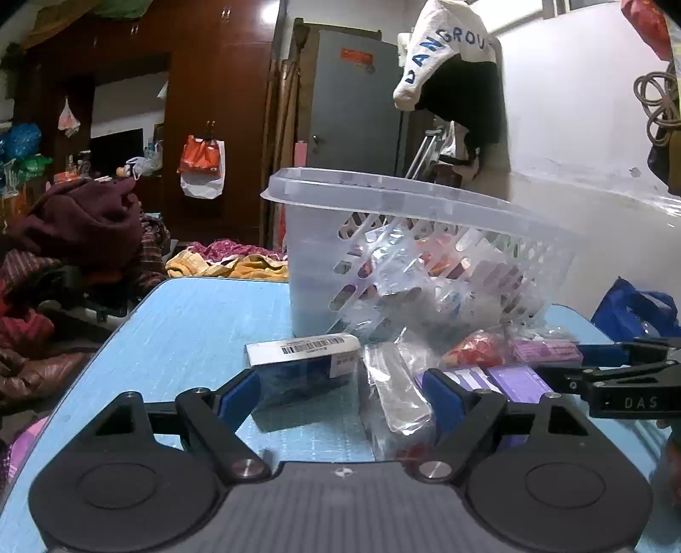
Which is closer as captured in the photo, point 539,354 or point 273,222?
point 539,354

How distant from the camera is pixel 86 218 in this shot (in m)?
0.582

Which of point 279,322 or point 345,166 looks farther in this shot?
point 345,166

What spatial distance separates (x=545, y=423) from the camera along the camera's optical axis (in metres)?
0.071

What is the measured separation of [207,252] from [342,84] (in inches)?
75.16

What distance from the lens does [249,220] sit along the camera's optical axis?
2.206 m

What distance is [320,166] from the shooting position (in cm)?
241.6

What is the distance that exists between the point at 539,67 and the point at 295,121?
1.970 metres

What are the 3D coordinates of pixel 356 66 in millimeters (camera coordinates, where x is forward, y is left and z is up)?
(2051, -123, 1897)

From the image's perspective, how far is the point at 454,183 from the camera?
4.677ft

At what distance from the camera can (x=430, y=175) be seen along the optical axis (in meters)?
1.651

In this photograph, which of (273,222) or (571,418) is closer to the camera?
(571,418)

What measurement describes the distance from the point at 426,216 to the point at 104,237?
77.3 cm

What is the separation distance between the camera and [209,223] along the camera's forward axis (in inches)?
85.00

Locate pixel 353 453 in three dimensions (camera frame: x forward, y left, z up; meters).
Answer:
(0.161, -0.007, -0.084)

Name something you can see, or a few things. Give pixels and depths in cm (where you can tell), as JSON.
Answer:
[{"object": "light blue counter", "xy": [192, 323], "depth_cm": 25.7}, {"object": "clear plastic packet", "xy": [396, 391]}, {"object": "blue-and-white barcoded carton", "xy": [304, 362], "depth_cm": 18.2}]

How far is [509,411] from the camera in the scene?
8.5 cm

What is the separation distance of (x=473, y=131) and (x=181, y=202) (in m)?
1.988
